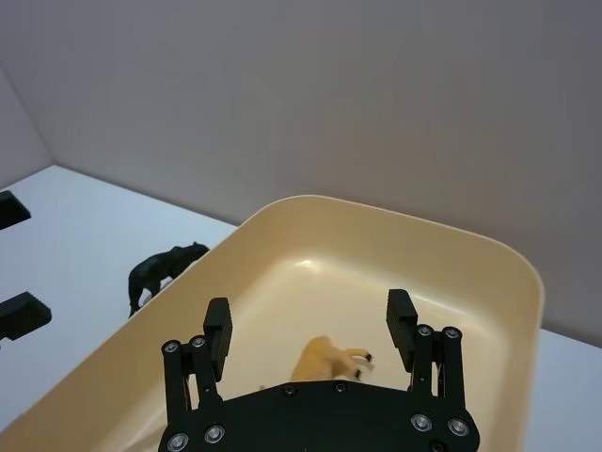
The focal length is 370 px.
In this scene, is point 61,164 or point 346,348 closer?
point 346,348

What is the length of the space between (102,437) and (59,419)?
0.141 feet

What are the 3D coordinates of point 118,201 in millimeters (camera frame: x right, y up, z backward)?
(-284, 38, -564)

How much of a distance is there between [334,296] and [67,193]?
484mm

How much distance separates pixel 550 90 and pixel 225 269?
0.283m

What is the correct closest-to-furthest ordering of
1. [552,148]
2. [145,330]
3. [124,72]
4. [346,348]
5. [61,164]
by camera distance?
1. [552,148]
2. [145,330]
3. [346,348]
4. [124,72]
5. [61,164]

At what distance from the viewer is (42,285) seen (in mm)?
438

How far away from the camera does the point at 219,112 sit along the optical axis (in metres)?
0.395

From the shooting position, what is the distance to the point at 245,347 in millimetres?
339

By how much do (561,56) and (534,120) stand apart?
4.0 centimetres

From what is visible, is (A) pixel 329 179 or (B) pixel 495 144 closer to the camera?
(B) pixel 495 144

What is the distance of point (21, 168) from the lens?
0.660m

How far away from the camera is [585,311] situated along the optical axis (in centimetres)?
30.0

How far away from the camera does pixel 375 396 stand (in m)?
0.111

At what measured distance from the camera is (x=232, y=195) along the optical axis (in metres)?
0.467

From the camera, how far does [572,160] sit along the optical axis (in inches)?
9.62

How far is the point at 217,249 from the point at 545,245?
0.270 meters

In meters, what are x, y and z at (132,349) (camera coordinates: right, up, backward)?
(-0.132, -0.096, -0.284)

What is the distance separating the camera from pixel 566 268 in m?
0.288

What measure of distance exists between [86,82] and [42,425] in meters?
0.432

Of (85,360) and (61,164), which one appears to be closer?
(85,360)

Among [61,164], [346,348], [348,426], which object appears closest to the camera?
[348,426]

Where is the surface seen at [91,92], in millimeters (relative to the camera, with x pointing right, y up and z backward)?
(-289, 182, -500)
